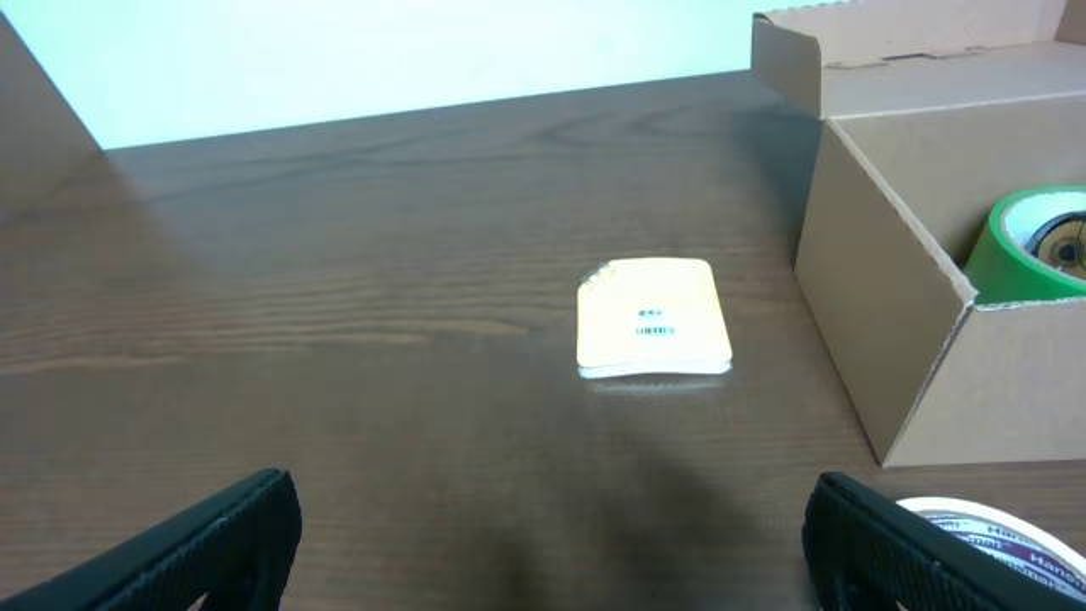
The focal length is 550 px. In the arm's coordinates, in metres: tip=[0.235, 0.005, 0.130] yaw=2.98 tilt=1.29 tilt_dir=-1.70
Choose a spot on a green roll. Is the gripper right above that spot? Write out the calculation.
Green roll: at (1039, 218)
Going straight down, the gripper lands: below the picture
Gap right in the picture ≈ 0.243 m
Gap up in the picture ≈ 0.191 m
Picture right, in the arm's axes = (cos(yaw), sin(yaw)) = (cos(2.98), sin(2.98)) = (-0.987, 0.161)
Picture up, in the arm's axes = (-sin(yaw), cos(yaw)) = (-0.161, -0.987)
Move = gap right × picture right + gap up × picture up = 0.243 × (-0.987, 0.161) + 0.191 × (-0.161, -0.987) = (-0.271, -0.149) m
Goal = tip + move = (0.235, 0.005) + (-0.271, -0.149) = (-0.036, -0.144) m
Distance to move = √((-0.271)² + (-0.149)²) = 0.309 m
Lined up (within 0.02 m)? 0.309 ≥ 0.02, so no
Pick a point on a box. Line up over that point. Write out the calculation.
Box: at (940, 84)
Going straight down, the gripper lands: below the picture
Gap right in the picture ≈ 0.213 m
Gap up in the picture ≈ 0.258 m
Picture right, in the arm's axes = (cos(yaw), sin(yaw)) = (cos(2.98), sin(2.98)) = (-0.987, 0.161)
Picture up, in the arm's axes = (-sin(yaw), cos(yaw)) = (-0.161, -0.987)
Move = gap right × picture right + gap up × picture up = 0.213 × (-0.987, 0.161) + 0.258 × (-0.161, -0.987) = (-0.252, -0.220) m
Goal = tip + move = (0.235, 0.005) + (-0.252, -0.220) = (-0.017, -0.215) m
Distance to move = √((-0.252)² + (-0.220)²) = 0.335 m
Already lined up (within 0.02 m)? 0.335 ≥ 0.02, so no
